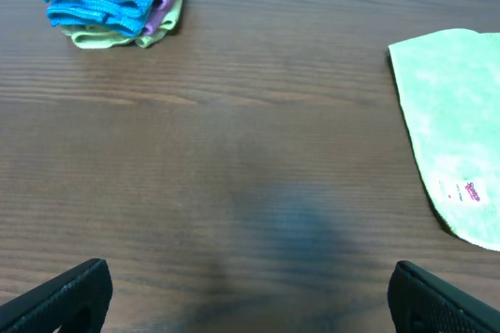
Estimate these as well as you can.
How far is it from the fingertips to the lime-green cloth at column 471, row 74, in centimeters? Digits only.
38.0
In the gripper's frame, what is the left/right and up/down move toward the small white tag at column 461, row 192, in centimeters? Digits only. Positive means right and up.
[17.5, -5.3]
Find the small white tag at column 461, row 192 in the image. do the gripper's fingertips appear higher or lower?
lower
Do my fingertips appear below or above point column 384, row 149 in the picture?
below
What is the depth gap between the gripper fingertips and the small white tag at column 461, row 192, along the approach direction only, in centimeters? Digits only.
14.2
